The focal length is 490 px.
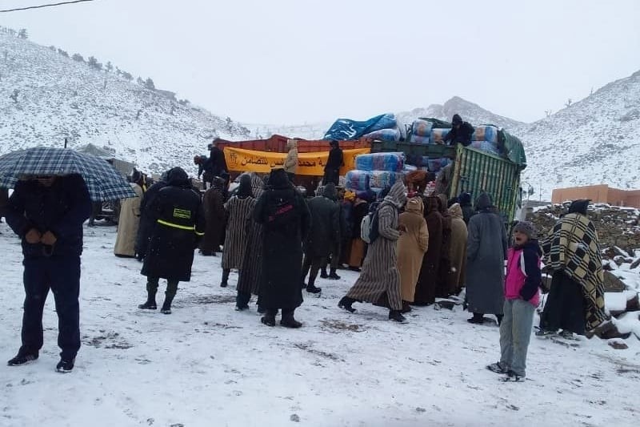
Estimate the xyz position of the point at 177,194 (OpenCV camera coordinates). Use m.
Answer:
(-1.65, -0.22, 5.62)

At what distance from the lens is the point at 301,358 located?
172 inches

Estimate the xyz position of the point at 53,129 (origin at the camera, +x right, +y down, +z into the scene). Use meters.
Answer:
(-23.05, -7.26, 42.09)

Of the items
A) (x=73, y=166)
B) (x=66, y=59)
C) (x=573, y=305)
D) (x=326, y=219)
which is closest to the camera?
(x=73, y=166)

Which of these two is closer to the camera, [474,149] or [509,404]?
[509,404]

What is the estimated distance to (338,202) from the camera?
808 cm

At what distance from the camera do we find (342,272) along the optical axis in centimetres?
1005

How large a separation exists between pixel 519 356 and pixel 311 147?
8996 mm

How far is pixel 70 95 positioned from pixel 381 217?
55.1 m

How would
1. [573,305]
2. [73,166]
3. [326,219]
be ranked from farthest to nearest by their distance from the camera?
1. [326,219]
2. [573,305]
3. [73,166]

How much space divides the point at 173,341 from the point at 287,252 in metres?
1.55

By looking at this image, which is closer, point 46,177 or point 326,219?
point 46,177

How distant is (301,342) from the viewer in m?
4.90

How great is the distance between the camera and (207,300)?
654 centimetres

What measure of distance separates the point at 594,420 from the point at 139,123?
174ft

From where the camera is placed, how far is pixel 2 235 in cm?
1071

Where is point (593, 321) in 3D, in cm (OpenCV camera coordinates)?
(338, 134, 604)

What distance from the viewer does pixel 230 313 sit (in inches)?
232

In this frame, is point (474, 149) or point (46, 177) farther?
point (474, 149)

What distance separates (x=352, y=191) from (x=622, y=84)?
240 feet

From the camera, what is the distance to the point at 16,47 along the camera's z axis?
64625 millimetres

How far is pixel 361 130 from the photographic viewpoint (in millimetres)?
12148

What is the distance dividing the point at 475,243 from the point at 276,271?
2798 mm
